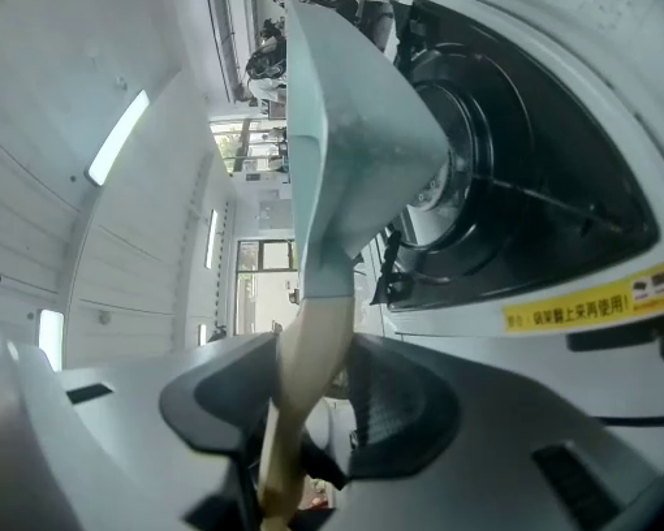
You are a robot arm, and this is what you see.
Taking depth into account, what's the distance between point (162, 129) and point (198, 165)?
A: 2.6 ft
B: 4.4 ft
Answer: B
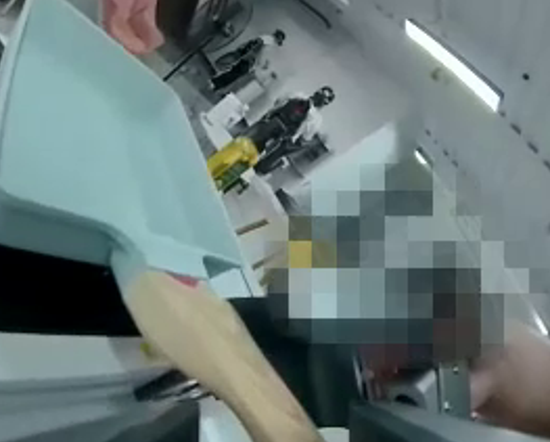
Taking depth into account, what's the distance between point (433, 53) and the handle at (254, 401)?
A: 5.6 ft
B: 10.6 ft
Answer: B
